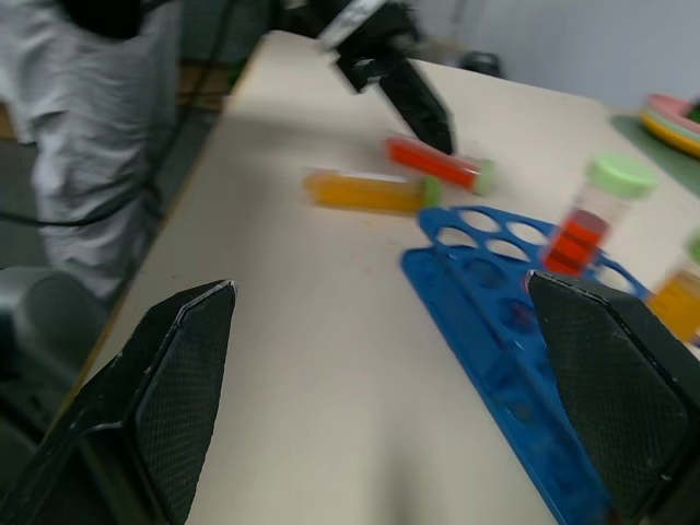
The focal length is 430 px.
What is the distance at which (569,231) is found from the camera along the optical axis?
0.857 ft

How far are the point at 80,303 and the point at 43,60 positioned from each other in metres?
0.443

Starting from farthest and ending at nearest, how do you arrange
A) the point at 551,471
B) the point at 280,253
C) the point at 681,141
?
the point at 681,141, the point at 280,253, the point at 551,471

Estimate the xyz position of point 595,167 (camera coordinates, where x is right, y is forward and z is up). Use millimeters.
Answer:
(140, 241, 50)

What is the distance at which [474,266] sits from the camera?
266mm

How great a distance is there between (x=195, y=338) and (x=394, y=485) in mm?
158

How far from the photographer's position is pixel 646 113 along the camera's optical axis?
658mm

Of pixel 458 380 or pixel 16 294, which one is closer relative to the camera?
pixel 458 380

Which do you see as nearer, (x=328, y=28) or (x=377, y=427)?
(x=377, y=427)

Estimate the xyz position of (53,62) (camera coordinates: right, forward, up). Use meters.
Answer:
(-0.421, 0.627, 0.283)

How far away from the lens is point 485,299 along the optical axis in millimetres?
240

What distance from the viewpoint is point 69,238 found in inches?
31.70

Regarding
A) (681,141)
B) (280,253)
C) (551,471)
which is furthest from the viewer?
(681,141)

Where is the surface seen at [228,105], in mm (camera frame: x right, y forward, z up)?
(-125, 470, 165)

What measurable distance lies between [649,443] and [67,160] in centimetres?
84.1

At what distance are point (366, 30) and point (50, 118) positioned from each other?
0.610m

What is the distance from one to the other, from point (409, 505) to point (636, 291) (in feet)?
0.701

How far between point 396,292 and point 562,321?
210 millimetres

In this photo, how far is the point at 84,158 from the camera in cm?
71.9

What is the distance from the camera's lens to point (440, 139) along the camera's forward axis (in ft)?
1.141

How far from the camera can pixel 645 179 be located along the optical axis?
0.228 m

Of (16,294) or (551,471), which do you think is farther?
(16,294)

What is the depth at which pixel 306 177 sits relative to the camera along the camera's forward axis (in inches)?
14.92
